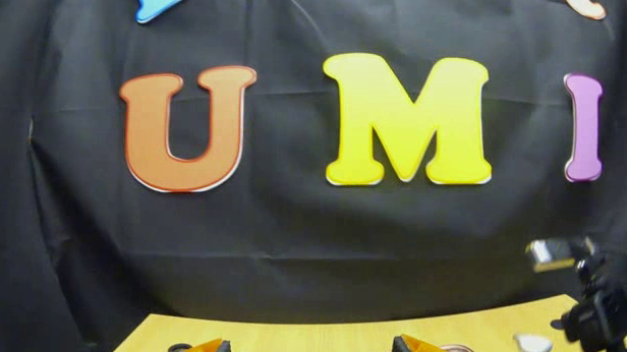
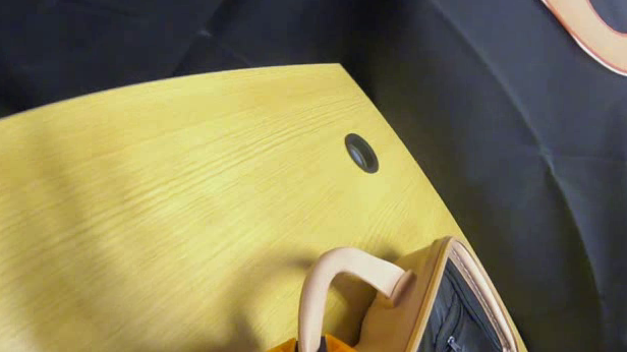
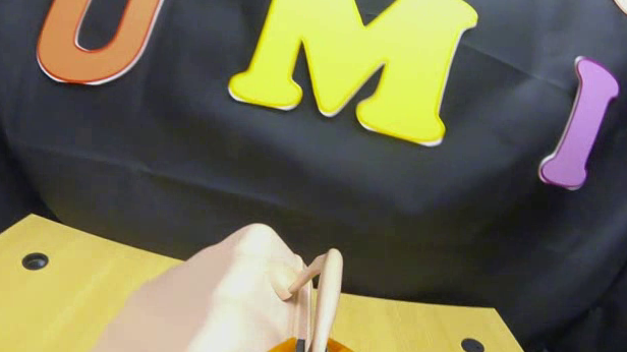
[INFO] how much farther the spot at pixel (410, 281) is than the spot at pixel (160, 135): 85mm.
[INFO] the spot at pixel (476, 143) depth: 483mm.
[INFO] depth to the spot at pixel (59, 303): 337mm.
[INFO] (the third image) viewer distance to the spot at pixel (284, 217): 519mm.
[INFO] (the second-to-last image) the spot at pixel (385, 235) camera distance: 287mm.
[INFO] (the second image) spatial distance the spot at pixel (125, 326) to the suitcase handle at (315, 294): 85mm.
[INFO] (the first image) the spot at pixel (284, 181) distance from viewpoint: 618mm.
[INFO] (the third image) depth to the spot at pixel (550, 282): 570mm.
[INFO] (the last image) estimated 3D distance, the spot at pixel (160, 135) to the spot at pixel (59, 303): 347mm.
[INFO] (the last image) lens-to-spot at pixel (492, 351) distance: 459mm.
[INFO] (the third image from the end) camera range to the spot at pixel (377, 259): 616mm.
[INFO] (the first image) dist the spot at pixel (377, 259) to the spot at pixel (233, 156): 369mm.
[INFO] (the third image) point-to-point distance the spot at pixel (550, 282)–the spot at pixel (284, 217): 639mm.
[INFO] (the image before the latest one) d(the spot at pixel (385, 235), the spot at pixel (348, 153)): 98mm.
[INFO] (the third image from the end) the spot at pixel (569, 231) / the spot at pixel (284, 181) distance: 697mm.
